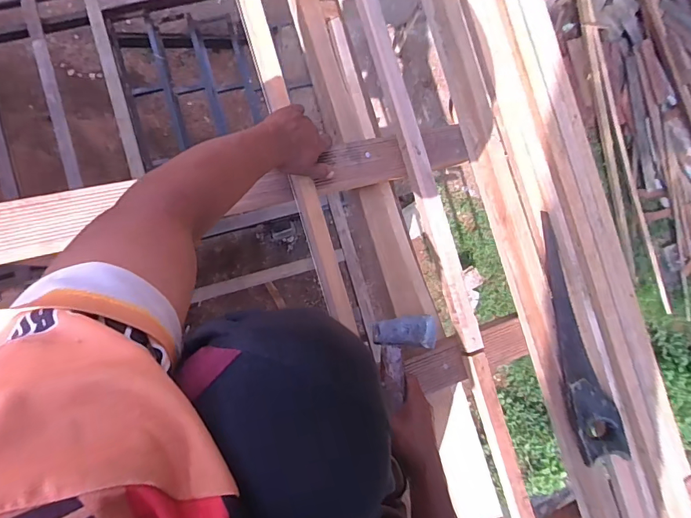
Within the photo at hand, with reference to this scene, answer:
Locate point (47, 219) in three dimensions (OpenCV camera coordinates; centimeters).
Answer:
(-39.4, -5.3, 56.0)

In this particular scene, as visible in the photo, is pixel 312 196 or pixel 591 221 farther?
pixel 591 221

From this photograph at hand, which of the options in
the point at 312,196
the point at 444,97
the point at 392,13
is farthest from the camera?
the point at 392,13

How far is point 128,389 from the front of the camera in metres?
0.171

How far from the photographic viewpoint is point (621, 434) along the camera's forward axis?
798mm

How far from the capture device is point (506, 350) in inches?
33.73

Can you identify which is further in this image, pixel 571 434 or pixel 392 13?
pixel 392 13

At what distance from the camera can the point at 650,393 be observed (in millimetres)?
837

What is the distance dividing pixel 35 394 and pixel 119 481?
47 mm

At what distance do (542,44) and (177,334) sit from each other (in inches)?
35.43

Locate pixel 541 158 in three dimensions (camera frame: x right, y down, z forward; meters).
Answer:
(0.375, -0.193, 0.812)

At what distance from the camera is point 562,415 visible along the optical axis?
766mm

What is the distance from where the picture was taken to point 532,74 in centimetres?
81.8

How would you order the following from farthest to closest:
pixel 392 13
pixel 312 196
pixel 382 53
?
pixel 392 13 → pixel 382 53 → pixel 312 196

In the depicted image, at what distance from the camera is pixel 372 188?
778 mm

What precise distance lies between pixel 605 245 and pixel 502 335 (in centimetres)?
26.9

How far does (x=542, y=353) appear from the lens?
0.769 meters

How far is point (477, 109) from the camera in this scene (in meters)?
0.785

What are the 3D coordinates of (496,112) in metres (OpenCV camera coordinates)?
(0.290, -0.281, 0.813)

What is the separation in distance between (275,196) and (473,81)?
431mm

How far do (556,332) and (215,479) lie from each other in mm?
755

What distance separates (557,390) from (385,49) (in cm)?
67.6

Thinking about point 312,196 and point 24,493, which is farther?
point 312,196
